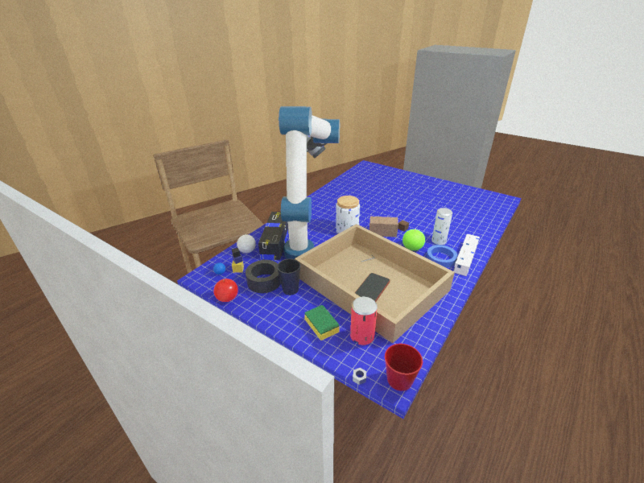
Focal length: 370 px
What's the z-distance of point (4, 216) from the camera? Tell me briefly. Looks like 754 mm.
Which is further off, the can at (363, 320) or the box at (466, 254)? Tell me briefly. The farther one is the box.
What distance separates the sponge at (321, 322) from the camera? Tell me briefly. Roughly 1032 mm from the viewpoint.
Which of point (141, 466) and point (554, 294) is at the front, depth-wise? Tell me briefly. Should be point (141, 466).
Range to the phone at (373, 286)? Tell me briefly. The camera is 1178 mm from the phone at (373, 286).
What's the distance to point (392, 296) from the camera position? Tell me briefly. Looks like 1152 mm.
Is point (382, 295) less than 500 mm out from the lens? no
